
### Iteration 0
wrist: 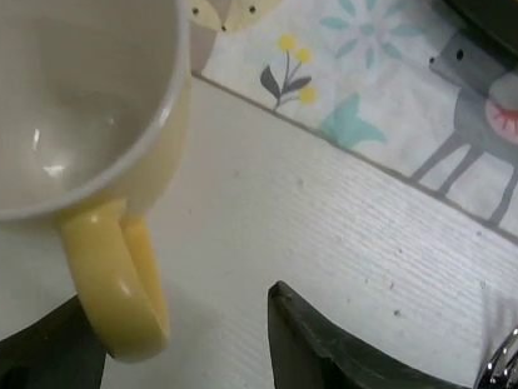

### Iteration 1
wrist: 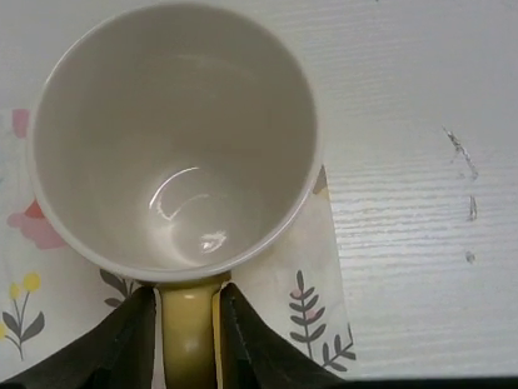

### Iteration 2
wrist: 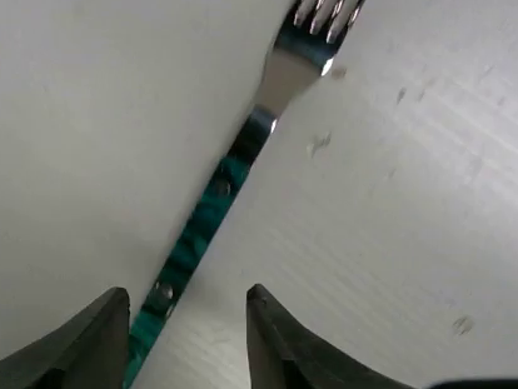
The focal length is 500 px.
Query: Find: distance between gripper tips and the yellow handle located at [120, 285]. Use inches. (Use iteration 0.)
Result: roughly 1.9 in
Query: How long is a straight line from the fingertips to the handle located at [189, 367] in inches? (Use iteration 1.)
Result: Distance is 1.0 in.
